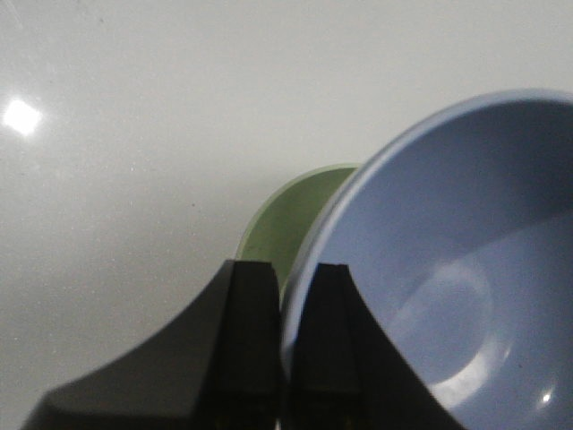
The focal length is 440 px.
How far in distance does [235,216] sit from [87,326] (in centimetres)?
10.4

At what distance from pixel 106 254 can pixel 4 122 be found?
10.2cm

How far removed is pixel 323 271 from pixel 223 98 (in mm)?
205

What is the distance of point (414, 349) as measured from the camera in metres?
0.158

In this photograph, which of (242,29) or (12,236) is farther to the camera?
(242,29)

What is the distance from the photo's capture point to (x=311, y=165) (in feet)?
0.957

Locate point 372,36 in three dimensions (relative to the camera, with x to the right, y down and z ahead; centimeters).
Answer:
(6.2, -11.5, 32.0)

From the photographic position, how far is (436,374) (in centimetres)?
15.9

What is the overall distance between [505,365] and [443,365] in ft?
0.074

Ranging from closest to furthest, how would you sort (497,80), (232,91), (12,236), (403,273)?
(403,273)
(12,236)
(232,91)
(497,80)

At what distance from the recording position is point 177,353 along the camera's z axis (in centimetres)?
7.6

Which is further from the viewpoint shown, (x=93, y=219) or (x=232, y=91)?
(x=232, y=91)

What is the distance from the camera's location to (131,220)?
266 millimetres

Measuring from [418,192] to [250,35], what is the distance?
0.685ft

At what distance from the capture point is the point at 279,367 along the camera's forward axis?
0.262ft

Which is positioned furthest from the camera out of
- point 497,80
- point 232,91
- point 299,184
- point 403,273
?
point 497,80

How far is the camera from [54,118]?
0.893 ft

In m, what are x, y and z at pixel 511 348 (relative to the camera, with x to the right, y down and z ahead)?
(0.082, 0.056, 0.161)

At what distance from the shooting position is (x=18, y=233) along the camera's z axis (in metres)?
0.253

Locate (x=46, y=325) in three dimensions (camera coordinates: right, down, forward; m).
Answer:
(-0.134, 0.072, 0.246)

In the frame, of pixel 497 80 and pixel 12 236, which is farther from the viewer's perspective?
pixel 497 80

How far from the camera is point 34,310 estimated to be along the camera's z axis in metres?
0.246

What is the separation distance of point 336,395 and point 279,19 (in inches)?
11.30
